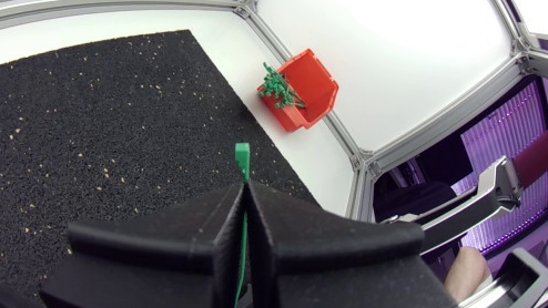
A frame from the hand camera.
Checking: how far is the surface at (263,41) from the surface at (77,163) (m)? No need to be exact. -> Around 0.71 m.
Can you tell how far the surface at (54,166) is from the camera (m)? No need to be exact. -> About 0.19 m.
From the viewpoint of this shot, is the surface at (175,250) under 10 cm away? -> yes
